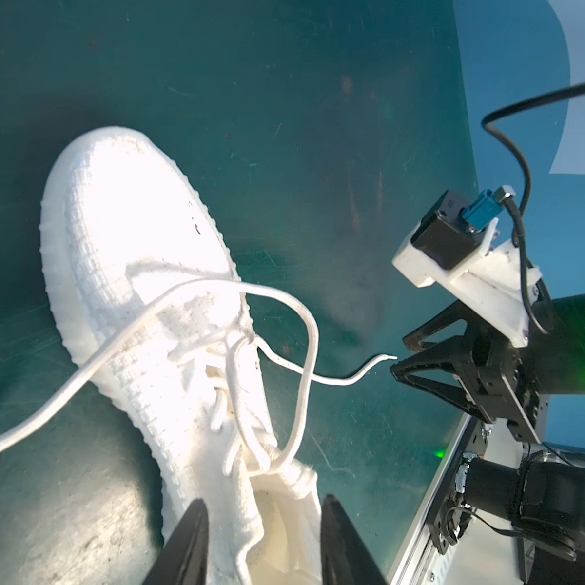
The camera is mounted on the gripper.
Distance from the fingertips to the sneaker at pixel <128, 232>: eleven centimetres.
